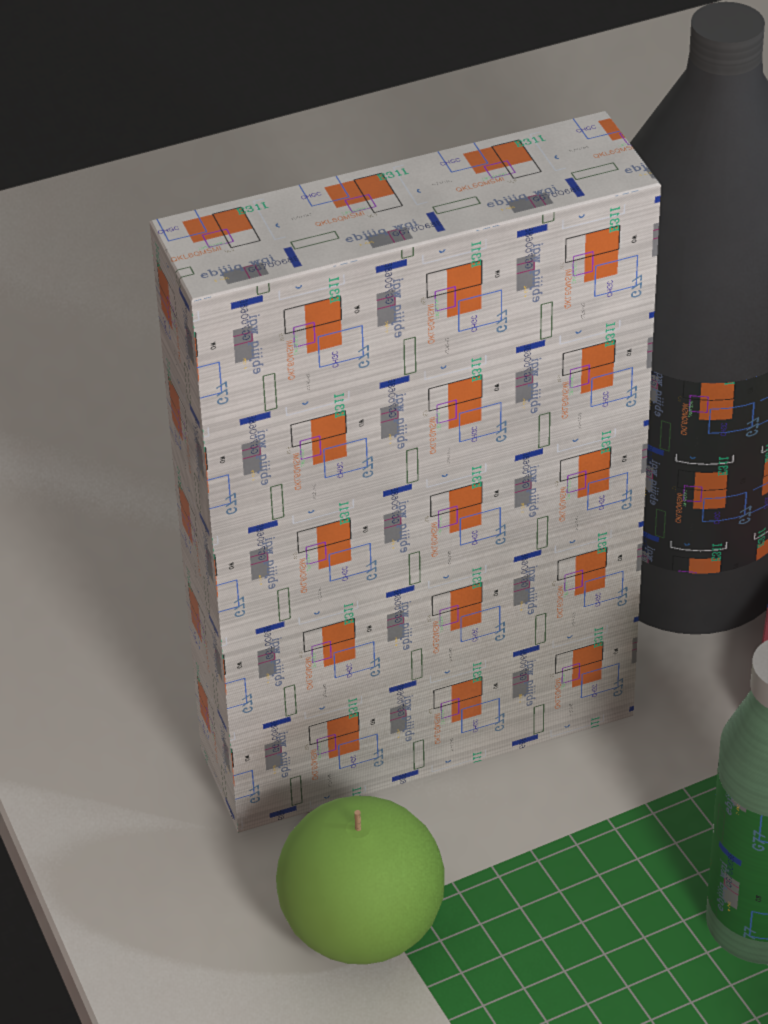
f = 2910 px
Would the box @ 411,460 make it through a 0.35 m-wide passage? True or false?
True
